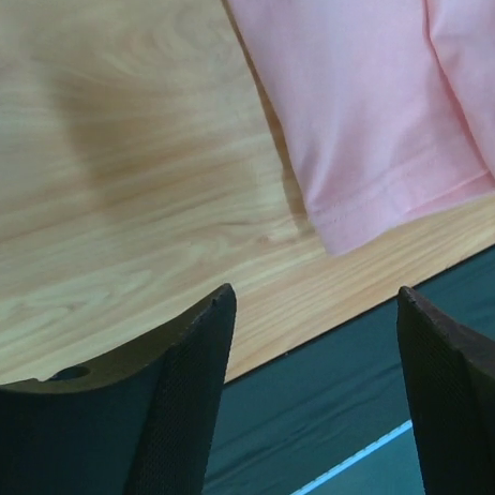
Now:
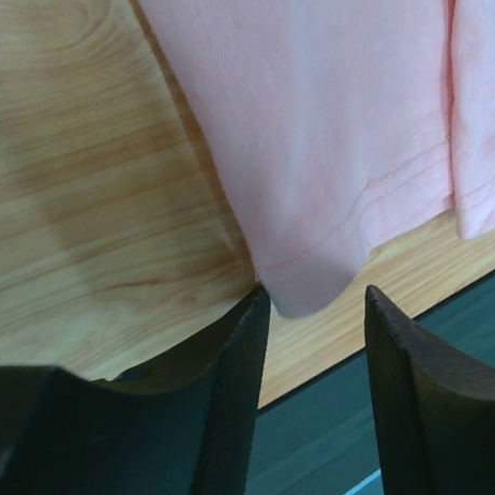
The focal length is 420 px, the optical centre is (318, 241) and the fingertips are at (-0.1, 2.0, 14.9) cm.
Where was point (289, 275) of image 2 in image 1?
[333, 219]
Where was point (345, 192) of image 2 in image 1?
[371, 167]
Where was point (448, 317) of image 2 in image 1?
[456, 282]
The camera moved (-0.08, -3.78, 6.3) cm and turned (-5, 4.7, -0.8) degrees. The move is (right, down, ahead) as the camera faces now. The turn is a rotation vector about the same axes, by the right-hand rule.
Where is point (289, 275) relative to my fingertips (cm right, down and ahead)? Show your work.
In image 1: (333, 219)
Lens distortion: small
Corrected for the turn = (333, 219) rotated by (5, -4.7, 0.8) degrees = (299, 182)
Disparity in y = 182 - 275 = -93 px
Pixels from centre = 182 - 241 = -59 px
Depth = (focal length * move down - pixels from centre * move ahead) / disparity = (420 * (-3.78) - (-59) * 6.3) / (-93) = (-1587.6 - (-371.7)) / (-93) = -1215.9 / (-93) = 13.1 cm
Right of the camera = (x - centre x) * depth / focal length = (289 - 318) * 13.1 / 420 = -0.9 cm
Down from the camera = (y - centre y) * depth / focal length = (275 - 241) * 13.1 / 420 = 1.1 cm
Offset = (right, down, depth) - fingertips = (-0.9, 1.1, 13.1) - (-0.1, 2.0, 14.9) = (-0.8, -0.9, -1.8) cm
Between the fingers? no
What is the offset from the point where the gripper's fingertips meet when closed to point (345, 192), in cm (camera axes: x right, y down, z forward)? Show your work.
In image 1: (371, 167)
Lens distortion: small
Corrected for the turn = (371, 167) rotated by (5, -4.7, 0.8) degrees = (338, 130)
Disparity in y = 130 - 192 = -62 px
Pixels from centre = 130 - 241 = -111 px
Depth = (focal length * move down - pixels from centre * move ahead) / disparity = (420 * (-3.78) - (-111) * 6.3) / (-62) = (-1587.6 - (-699.3)) / (-62) = -888.3 / (-62) = 14.3 cm
Right of the camera = (x - centre x) * depth / focal length = (345 - 318) * 14.3 / 420 = 0.9 cm
Down from the camera = (y - centre y) * depth / focal length = (192 - 241) * 14.3 / 420 = -1.7 cm
Offset = (right, down, depth) - fingertips = (0.9, -1.7, 14.3) - (-0.1, 2.0, 14.9) = (1.0, -3.7, -0.6) cm
Between the fingers? no
